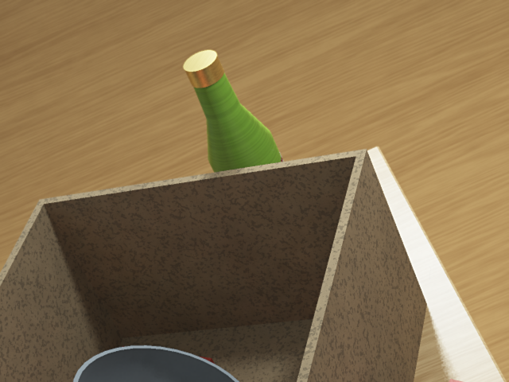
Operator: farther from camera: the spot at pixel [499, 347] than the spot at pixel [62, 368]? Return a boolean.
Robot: True
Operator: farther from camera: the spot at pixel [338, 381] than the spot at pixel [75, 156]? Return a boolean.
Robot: False
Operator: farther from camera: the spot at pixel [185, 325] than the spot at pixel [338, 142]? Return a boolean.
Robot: False
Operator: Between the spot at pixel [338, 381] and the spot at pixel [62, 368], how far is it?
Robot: Roughly 0.32 m.
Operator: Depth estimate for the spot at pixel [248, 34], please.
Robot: Roughly 3.56 m.
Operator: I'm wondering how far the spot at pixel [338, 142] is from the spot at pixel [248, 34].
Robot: Roughly 0.69 m.
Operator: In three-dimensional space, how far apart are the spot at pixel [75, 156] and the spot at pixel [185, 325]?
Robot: Roughly 2.28 m.
